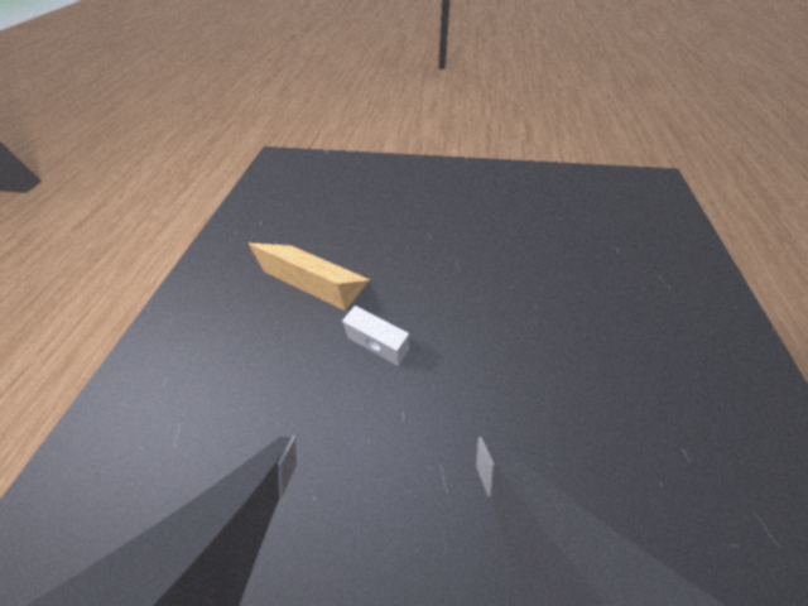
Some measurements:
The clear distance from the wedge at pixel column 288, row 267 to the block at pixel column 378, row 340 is 2.5 cm.
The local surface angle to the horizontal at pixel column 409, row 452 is 0°.
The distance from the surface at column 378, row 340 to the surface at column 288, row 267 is 13.7 cm.
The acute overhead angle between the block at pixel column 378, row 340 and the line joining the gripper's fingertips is 32°.
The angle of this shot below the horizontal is 54°.
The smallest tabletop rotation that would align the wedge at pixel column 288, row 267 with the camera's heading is 58°.
